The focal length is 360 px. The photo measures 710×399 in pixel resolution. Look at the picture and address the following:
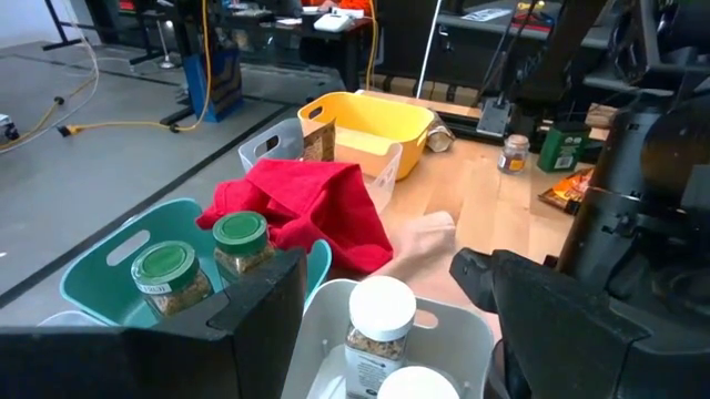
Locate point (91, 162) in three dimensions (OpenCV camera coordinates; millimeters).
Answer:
(-1804, -276, 2403)

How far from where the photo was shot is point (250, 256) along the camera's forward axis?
311 mm

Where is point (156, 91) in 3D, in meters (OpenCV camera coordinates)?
(-1.998, -1.110, 3.535)

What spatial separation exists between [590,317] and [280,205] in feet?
1.21

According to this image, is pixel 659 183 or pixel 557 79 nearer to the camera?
pixel 659 183

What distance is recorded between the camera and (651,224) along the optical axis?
188 mm

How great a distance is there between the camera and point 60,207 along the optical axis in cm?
197.4

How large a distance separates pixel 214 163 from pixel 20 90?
2576mm

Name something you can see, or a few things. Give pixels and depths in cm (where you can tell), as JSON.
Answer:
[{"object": "teal bin", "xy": [111, 261], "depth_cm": 35.4}, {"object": "red cloth", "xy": [311, 211], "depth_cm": 35.0}, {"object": "yellow bin", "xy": [372, 126]}, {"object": "white bin", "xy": [466, 331], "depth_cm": 28.1}, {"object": "small jar", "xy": [513, 154], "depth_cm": 61.0}]

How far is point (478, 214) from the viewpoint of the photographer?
53.4 cm

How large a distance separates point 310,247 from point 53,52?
233.00 inches

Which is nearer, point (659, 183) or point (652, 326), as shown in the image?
point (652, 326)

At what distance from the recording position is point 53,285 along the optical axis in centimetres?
149.8

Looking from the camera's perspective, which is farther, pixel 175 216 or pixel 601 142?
pixel 601 142

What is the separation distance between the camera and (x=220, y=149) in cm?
261.0

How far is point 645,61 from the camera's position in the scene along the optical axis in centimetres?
18.3

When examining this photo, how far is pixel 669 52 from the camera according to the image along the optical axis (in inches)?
7.31

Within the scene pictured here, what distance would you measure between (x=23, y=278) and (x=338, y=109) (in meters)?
1.72
